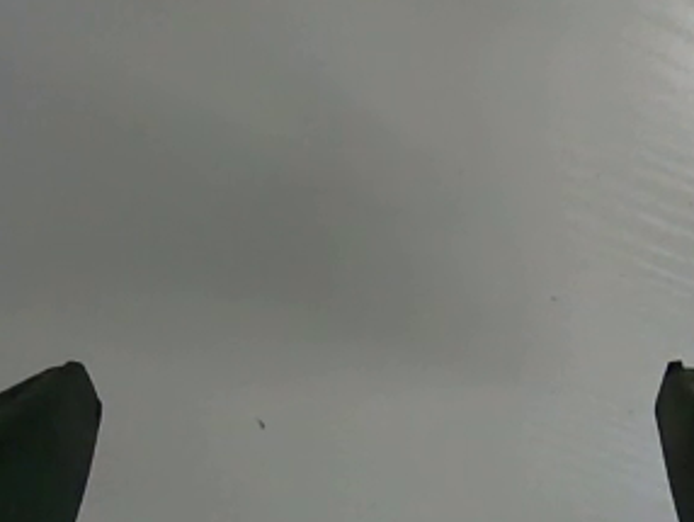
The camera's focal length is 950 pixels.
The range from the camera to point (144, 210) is 0.25 metres.
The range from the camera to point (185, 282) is 0.25 metres.
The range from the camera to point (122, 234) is 0.25 metres.
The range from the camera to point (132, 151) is 0.24 metres.
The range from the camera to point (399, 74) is 0.22 metres.
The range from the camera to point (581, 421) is 0.25 metres.
